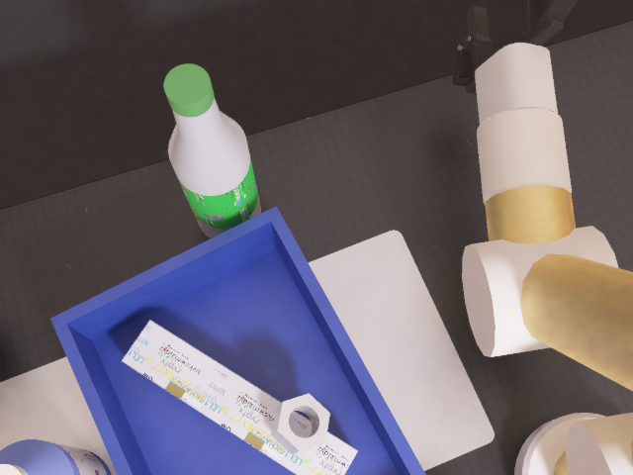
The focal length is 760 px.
| lens-to-nut at [285, 430] distance (centimeters) | 57.5 |
| lens-to-point [520, 243] distance (centimeters) | 53.9 |
| lens-to-bottle at [209, 153] distance (centimeters) | 54.5 |
